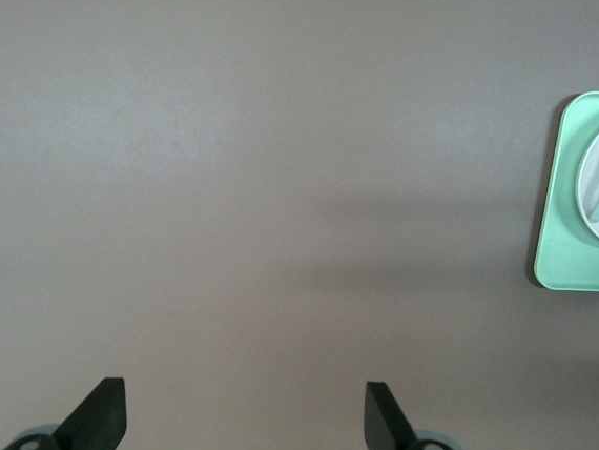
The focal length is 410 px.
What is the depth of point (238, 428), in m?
0.619
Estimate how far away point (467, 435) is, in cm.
62.5
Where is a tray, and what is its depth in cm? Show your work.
Location: (570, 253)
Edges: (569, 104), (569, 289)
Apparent size = 289 - 104 = 185 px
Real size ≈ 25.2 cm
Distance from the camera = focal length × real size / apparent size = 410 × 25.2 / 185 = 55.8 cm
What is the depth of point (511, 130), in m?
0.534
